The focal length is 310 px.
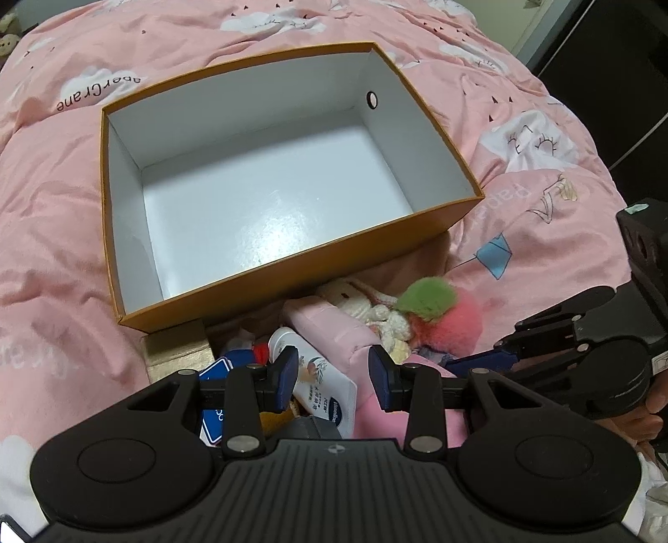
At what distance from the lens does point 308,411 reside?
0.201 meters

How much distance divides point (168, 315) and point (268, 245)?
0.119 m

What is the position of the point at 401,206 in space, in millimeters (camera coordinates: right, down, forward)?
(66, -75, 309)

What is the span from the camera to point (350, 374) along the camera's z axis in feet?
0.596

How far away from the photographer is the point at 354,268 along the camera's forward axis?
10.64 inches

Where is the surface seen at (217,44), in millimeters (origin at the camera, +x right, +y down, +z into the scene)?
(-202, -398, 389)

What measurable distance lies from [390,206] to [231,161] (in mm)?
173

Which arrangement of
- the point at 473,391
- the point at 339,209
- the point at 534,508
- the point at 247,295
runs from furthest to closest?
the point at 339,209 → the point at 247,295 → the point at 473,391 → the point at 534,508

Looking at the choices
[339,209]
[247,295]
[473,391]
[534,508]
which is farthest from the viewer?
[339,209]

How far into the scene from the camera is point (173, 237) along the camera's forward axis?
280mm

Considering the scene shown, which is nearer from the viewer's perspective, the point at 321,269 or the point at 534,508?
the point at 534,508

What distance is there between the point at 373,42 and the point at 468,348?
0.321 meters

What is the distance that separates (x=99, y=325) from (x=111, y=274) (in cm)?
6.2

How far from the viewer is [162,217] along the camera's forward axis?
0.934 feet

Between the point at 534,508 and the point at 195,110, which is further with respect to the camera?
the point at 195,110

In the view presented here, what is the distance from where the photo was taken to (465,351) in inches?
9.17

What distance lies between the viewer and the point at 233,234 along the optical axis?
282mm

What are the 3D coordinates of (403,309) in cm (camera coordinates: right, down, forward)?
(5.3, 2.4, 24.3)

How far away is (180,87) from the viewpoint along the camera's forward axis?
0.760 ft

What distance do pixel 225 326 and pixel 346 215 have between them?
0.153 meters

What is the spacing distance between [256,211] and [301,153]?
0.083 m

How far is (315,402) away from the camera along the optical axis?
7.61 inches

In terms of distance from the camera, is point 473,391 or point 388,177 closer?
point 473,391
